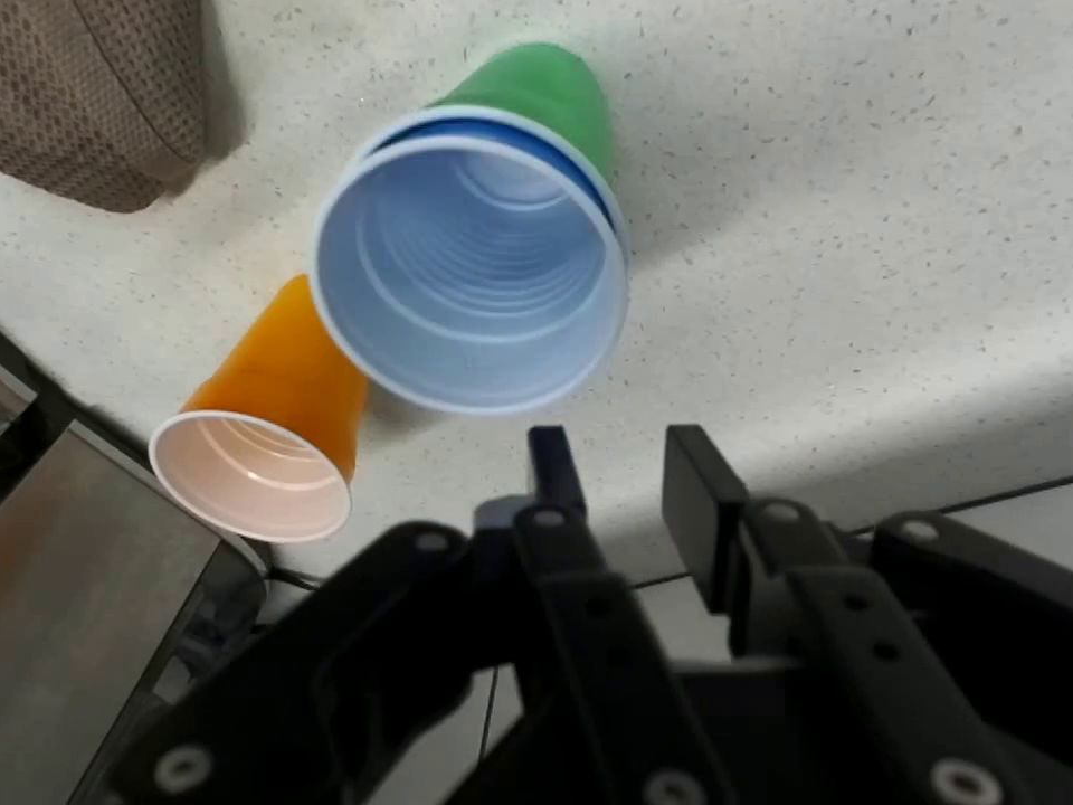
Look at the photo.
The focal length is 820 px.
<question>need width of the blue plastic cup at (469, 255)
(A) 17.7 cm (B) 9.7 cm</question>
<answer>(B) 9.7 cm</answer>
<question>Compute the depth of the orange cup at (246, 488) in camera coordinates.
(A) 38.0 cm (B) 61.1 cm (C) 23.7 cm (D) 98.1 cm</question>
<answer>(A) 38.0 cm</answer>
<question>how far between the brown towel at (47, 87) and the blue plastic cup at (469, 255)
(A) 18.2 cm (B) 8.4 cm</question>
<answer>(A) 18.2 cm</answer>
